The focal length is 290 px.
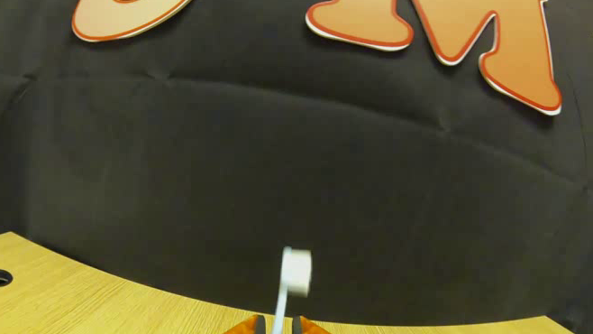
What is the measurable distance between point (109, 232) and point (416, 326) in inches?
20.41

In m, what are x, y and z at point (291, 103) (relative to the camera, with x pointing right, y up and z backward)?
(-0.005, 0.083, -0.324)

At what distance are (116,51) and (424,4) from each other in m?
0.42

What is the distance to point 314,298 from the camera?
14.26 inches

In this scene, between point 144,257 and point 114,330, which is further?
point 144,257

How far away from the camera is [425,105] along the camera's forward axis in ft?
1.03

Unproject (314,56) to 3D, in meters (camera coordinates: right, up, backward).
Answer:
(0.022, 0.146, -0.313)

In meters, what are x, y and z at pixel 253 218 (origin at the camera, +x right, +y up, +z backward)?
(-0.053, -0.071, -0.348)

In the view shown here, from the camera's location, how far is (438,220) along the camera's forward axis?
1.106 feet

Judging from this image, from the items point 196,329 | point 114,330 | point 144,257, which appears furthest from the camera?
point 144,257

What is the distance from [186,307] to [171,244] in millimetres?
109

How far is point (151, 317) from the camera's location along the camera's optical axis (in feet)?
0.97

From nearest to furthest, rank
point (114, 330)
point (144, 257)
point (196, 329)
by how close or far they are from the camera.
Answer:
point (114, 330)
point (196, 329)
point (144, 257)

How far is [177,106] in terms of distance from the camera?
331mm

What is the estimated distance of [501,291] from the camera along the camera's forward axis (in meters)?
0.35

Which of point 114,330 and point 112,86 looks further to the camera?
point 112,86

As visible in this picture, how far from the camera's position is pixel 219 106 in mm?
329

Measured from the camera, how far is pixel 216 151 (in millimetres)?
337

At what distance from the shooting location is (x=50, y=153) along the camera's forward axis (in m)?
0.35

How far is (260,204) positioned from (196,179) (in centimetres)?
8.7

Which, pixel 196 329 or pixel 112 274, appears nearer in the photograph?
pixel 196 329

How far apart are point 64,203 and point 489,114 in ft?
2.14

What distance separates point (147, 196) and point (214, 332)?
0.23m
